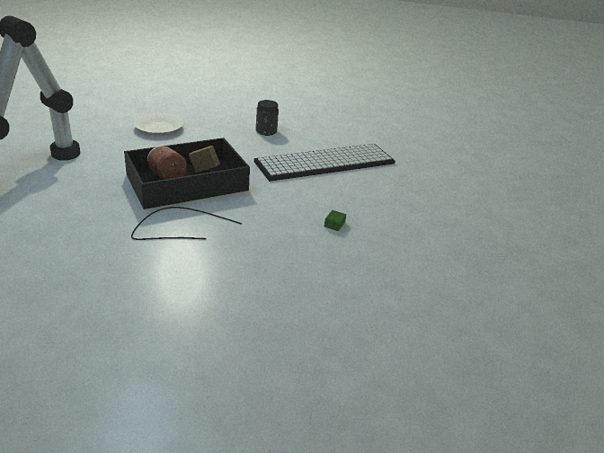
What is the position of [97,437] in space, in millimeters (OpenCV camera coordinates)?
(-323, 333, 830)

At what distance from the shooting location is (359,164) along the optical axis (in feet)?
5.51

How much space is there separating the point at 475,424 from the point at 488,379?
0.375 ft

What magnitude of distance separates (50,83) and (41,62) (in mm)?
61

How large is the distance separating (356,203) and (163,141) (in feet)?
2.22

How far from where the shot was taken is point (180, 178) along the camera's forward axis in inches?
54.49

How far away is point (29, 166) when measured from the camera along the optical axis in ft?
4.96

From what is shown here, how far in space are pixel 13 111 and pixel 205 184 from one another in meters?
0.89

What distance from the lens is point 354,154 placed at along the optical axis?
1.73 m

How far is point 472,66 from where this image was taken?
8.923ft

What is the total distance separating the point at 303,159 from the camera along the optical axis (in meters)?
1.67

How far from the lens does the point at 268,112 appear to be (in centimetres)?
177.9

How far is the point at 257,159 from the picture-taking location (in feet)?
5.39

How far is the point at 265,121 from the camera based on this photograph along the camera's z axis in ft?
5.89

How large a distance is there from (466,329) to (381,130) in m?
1.00

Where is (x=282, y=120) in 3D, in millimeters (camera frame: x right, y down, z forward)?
(-72, -385, 1948)

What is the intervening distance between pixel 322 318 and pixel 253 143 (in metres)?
0.84

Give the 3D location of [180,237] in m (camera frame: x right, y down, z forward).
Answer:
(-0.297, 0.027, 1.288)
